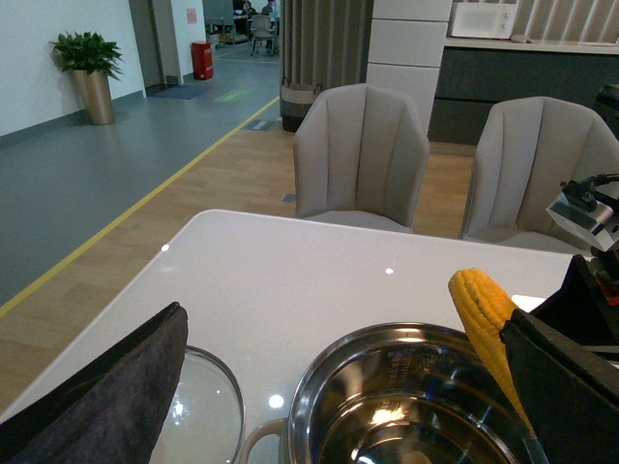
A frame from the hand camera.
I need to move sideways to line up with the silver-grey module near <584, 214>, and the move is 17 centimetres to the right.
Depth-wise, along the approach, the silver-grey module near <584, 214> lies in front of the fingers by 14 centimetres.
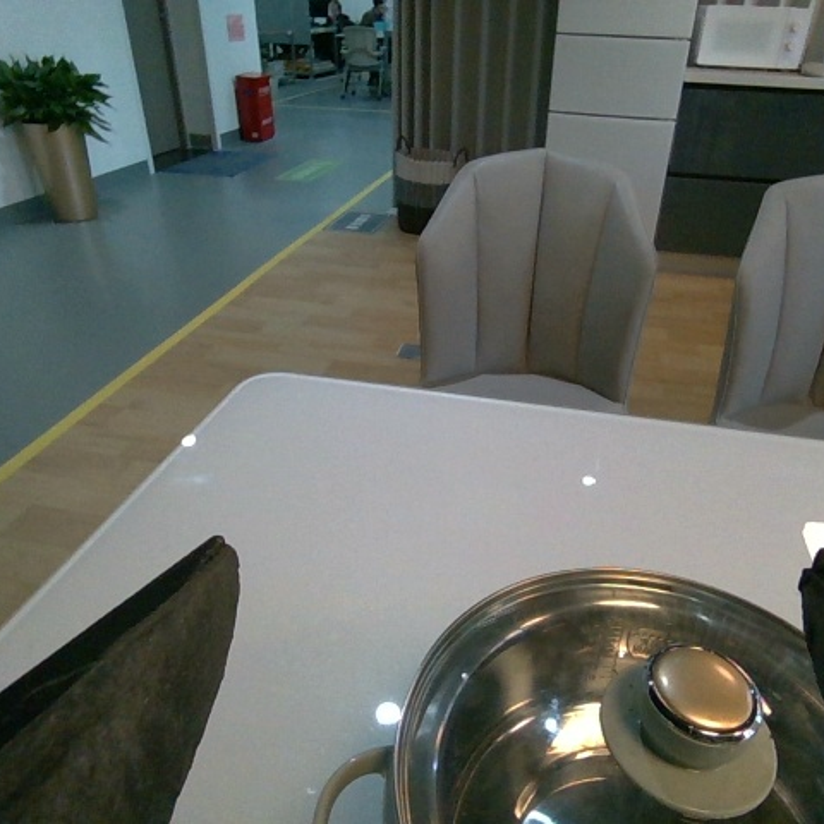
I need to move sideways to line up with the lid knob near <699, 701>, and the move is 9 centimetres to the right.
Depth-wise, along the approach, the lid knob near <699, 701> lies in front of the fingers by 10 centimetres.
